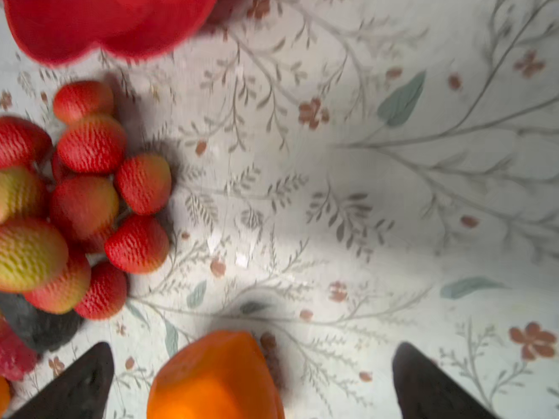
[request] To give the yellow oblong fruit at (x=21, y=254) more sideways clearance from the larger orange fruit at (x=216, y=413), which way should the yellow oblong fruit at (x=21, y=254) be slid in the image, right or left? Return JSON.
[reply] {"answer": "left"}
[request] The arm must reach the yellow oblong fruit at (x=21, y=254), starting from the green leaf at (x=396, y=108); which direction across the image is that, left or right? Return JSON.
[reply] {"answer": "left"}
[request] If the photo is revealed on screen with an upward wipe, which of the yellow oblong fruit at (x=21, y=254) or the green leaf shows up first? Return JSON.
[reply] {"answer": "the yellow oblong fruit"}
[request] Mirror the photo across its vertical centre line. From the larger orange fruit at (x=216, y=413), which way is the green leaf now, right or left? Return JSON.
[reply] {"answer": "left"}
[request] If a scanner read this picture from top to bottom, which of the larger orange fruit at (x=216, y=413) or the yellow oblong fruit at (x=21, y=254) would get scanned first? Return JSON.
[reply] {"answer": "the yellow oblong fruit"}
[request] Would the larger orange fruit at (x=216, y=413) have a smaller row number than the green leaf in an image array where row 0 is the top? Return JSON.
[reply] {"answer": "no"}
